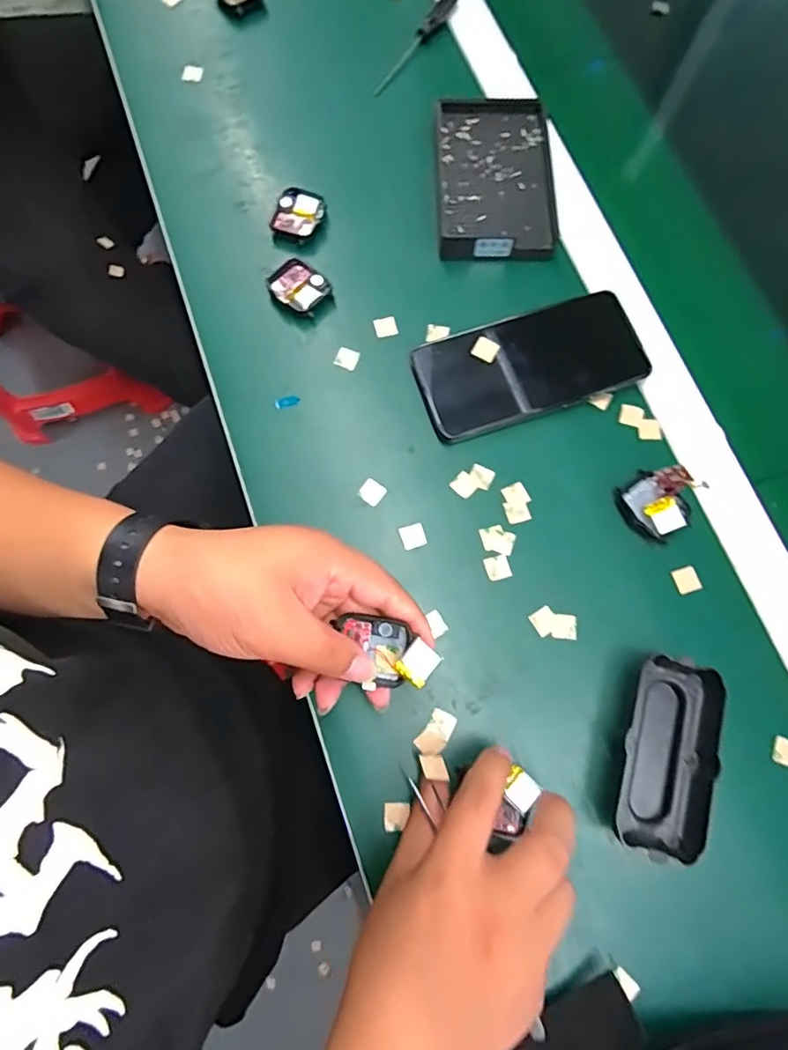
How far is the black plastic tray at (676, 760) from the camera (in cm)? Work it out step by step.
Opposite edges: (690, 664), (653, 854)
Actual size parallel to the image plane ≈ 11.7 cm
Apparent size = √((690 − 653)² + (854 − 664)²) = 194 px
Focal length ≈ 540 px
Depth = focal length × actual size / apparent size = 540 × 11.7 / 194 = 32.6 cm
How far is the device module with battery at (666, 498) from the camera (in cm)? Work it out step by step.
Opposite edges: (615, 489), (691, 489)
Actual size parallel to the image plane ≈ 5.1 cm
Apparent size = 691 − 615 = 76 px
Depth = focal length × actual size / apparent size = 540 × 5.1 / 76 = 36.2 cm
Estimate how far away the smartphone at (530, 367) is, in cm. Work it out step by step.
Opposite edges: (422, 397), (634, 330)
Actual size parallel to the image plane ≈ 16.3 cm
Apparent size = √((634 − 422)² + (397 − 330)²) = 222 px
Depth = focal length × actual size / apparent size = 540 × 16.3 / 222 = 39.6 cm
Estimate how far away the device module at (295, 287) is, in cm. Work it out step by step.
Opposite edges: (275, 271), (314, 313)
Actual size parallel to the image plane ≈ 4.4 cm
Apparent size = √((314 − 275)² + (313 − 271)²) = 57 px
Depth = focal length × actual size / apparent size = 540 × 4.4 / 57 = 41.7 cm
